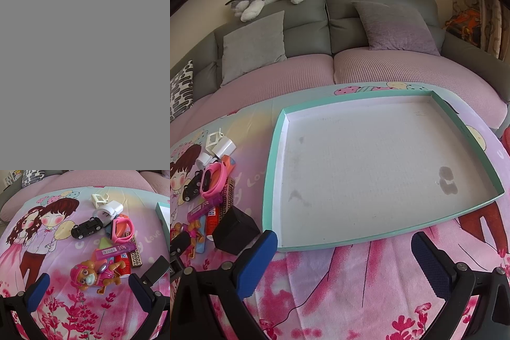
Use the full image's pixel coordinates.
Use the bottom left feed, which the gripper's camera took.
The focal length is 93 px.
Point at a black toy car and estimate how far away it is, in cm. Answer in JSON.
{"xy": [87, 227], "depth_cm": 20.7}
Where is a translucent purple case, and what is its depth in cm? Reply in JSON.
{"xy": [115, 251], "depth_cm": 16.1}
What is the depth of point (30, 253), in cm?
22.5
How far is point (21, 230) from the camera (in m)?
0.286
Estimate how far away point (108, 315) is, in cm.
12.7
